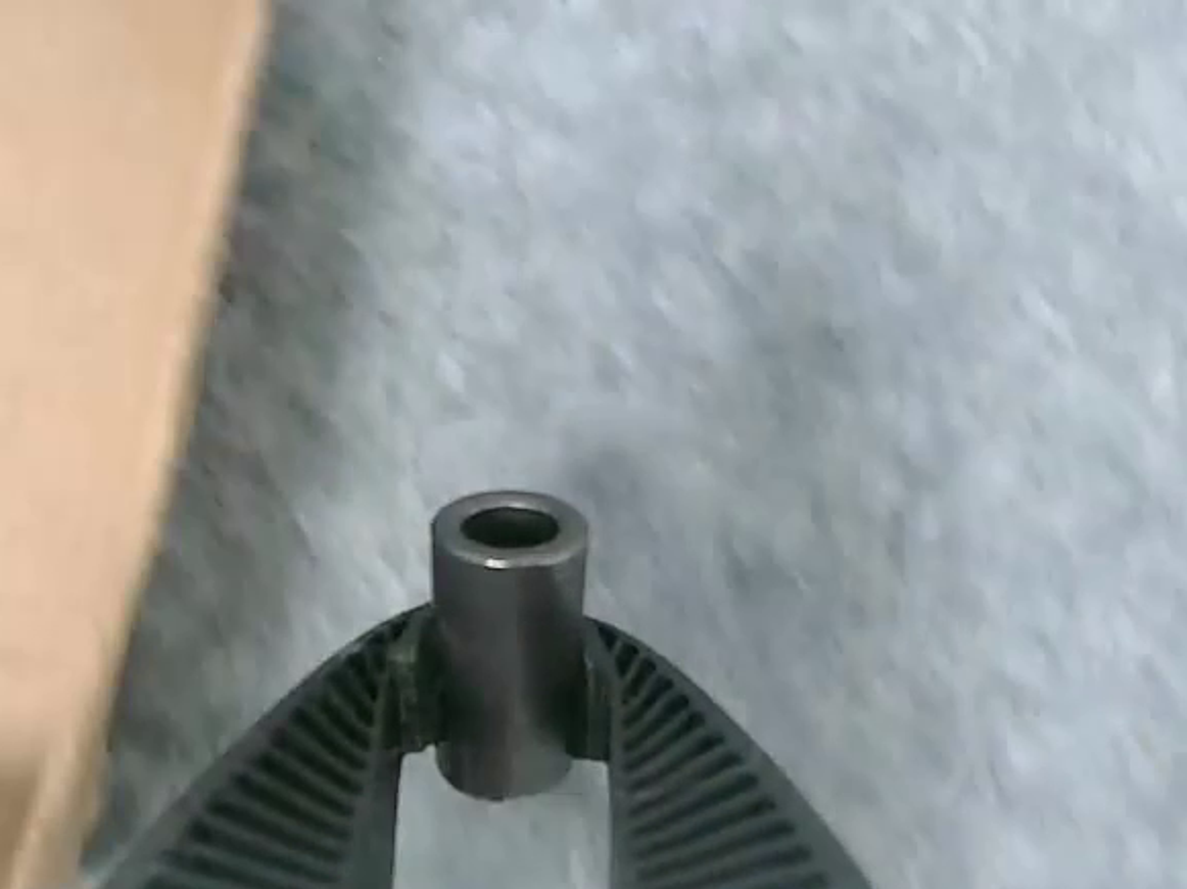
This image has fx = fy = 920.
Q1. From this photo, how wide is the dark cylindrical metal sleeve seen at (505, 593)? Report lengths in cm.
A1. Something like 1.7 cm.

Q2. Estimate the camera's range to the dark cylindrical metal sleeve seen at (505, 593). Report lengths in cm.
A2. It's about 10.2 cm away.

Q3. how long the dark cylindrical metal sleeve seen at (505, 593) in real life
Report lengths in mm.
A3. Roughly 38 mm.

